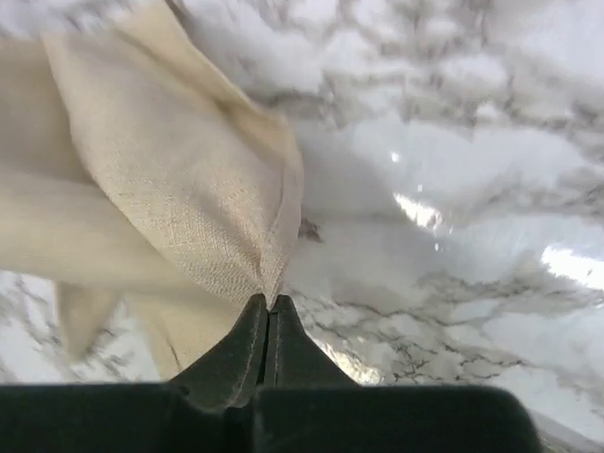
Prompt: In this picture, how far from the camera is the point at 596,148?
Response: I'd estimate 264 mm.

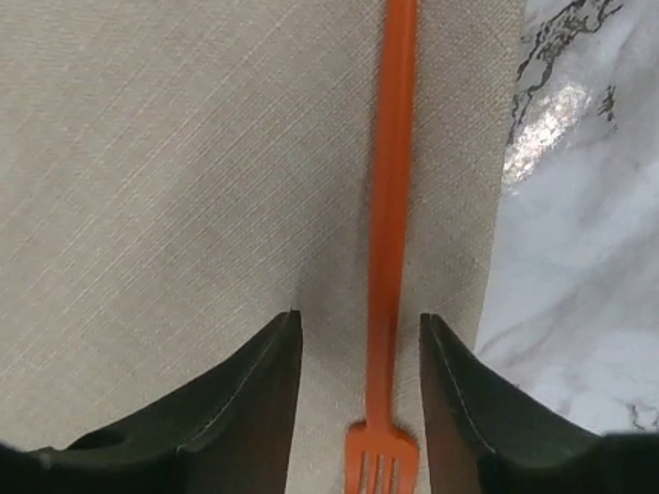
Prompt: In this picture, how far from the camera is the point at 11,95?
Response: I'd estimate 143 mm.

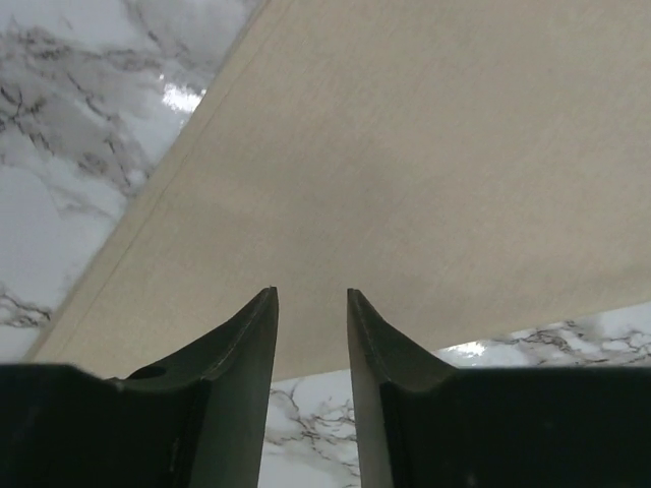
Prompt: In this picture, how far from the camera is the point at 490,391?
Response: I'd estimate 33 mm.

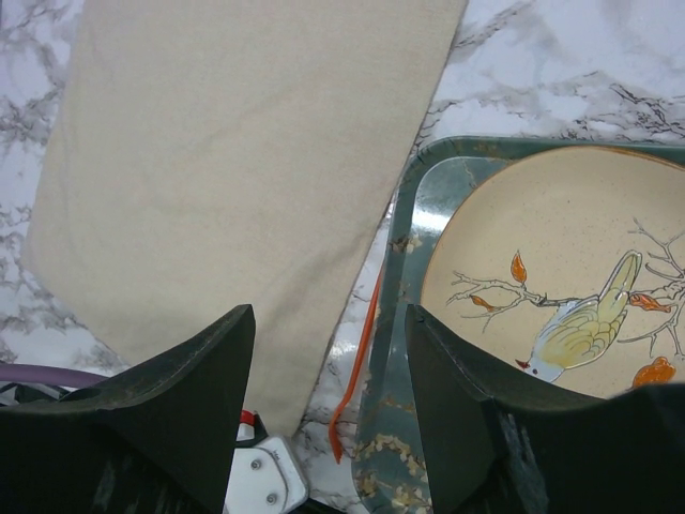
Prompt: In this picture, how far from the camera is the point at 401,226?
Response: I'd estimate 332 mm.

